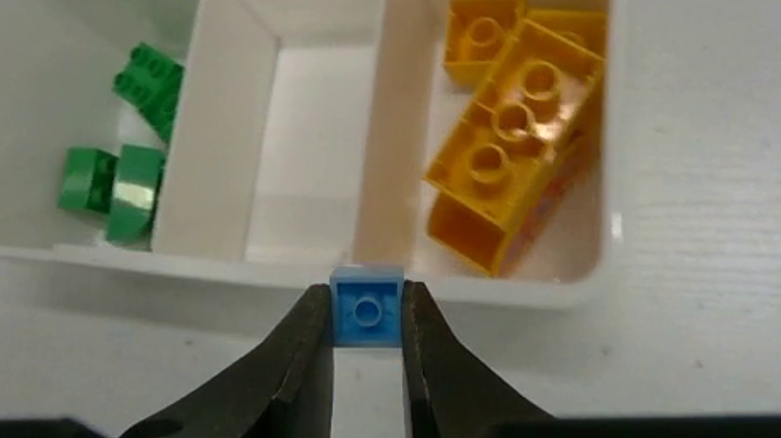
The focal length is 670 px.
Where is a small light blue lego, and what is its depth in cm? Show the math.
Position in the image: (365, 292)
Endpoints: (366, 267), (366, 345)
Apparent size = 345 - 267 = 78 px
Actual size: about 1.7 cm
Distance from the camera = focal length * actual size / apparent size = 670 * 1.7 / 78 = 14.6 cm
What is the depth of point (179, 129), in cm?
27.3
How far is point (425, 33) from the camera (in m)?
0.288
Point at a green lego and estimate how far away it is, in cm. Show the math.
Position in the image: (90, 165)
Endpoints: (82, 211), (92, 148)
Apparent size = sqrt((92 - 82)^2 + (211 - 148)^2) = 64 px
Actual size: about 3.3 cm
Distance from the camera = focal length * actual size / apparent size = 670 * 3.3 / 64 = 34.5 cm
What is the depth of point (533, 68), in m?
0.219
